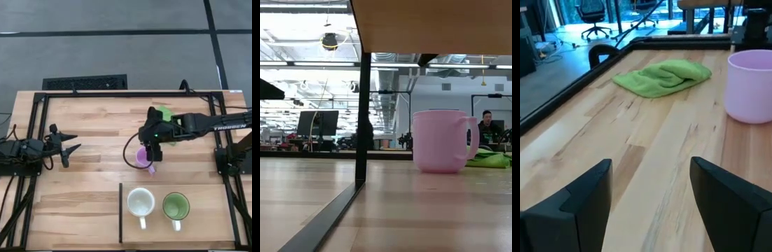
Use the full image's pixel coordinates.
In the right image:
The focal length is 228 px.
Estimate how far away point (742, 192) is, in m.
0.069
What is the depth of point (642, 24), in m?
4.697
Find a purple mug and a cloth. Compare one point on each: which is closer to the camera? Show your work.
Purple mug: at (759, 85), depth ≈ 29.7 cm
Cloth: at (664, 76), depth ≈ 44.5 cm
Depths: 29.7 < 44.5
Closer to the camera: purple mug
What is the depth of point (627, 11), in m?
4.601
